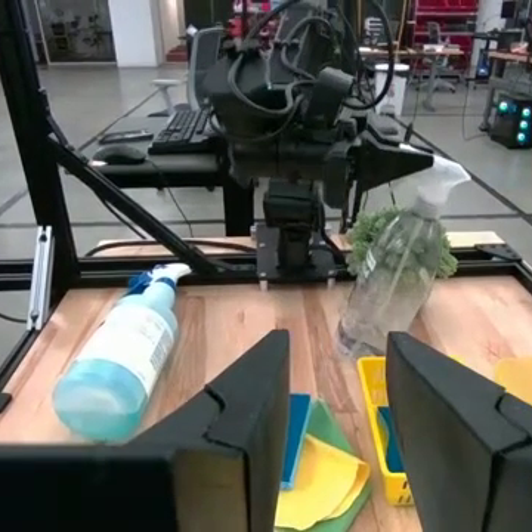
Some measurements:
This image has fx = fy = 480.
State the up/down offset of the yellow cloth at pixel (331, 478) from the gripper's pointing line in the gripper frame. Down 10.8 inches.
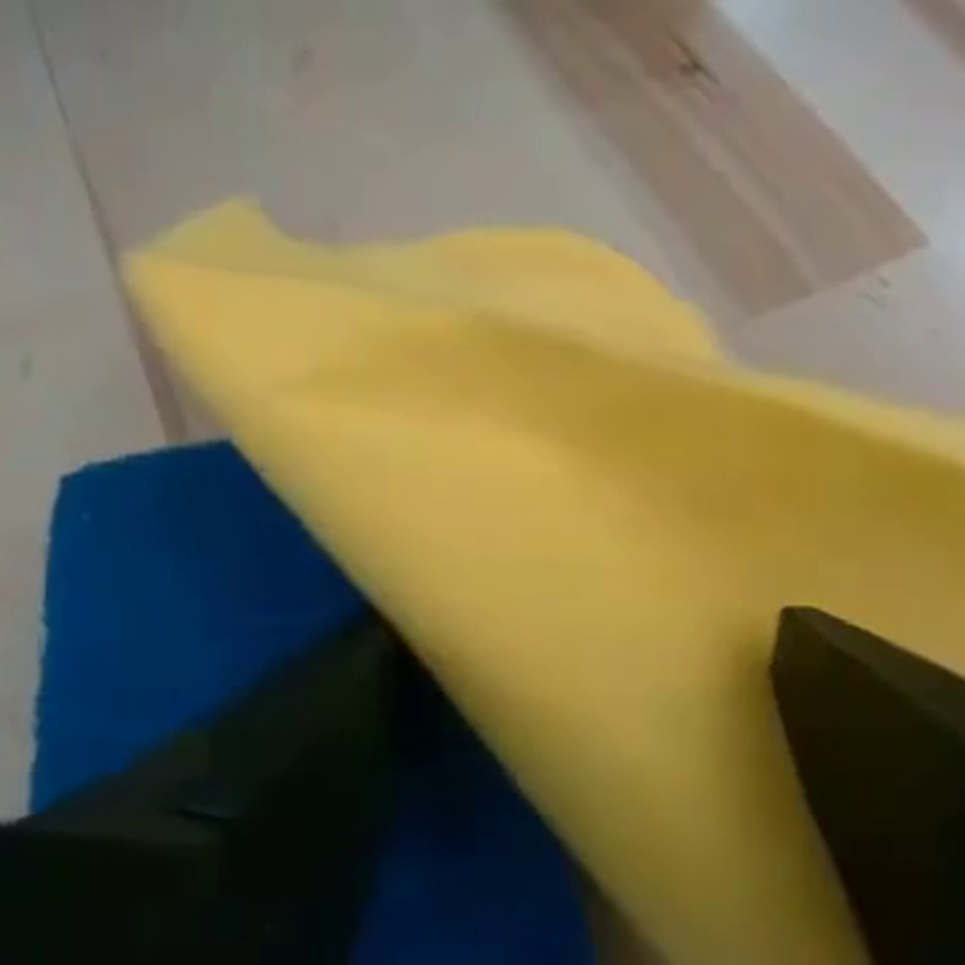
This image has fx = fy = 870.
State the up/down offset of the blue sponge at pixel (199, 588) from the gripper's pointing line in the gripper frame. Up 0.2 inches.
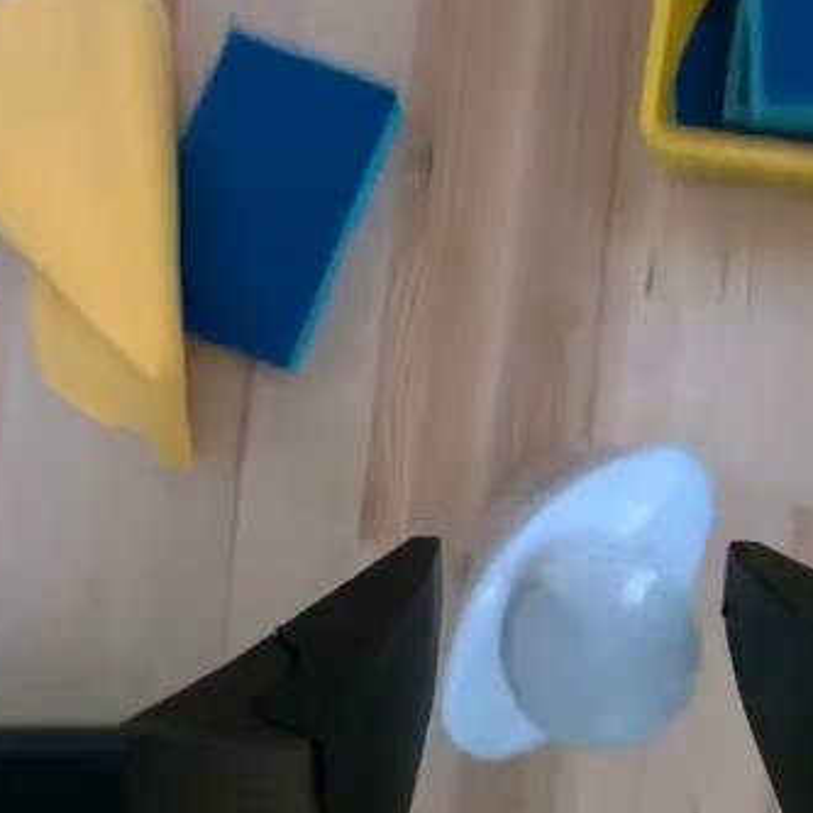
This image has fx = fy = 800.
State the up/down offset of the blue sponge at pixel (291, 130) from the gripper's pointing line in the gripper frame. Up 2.3 inches.
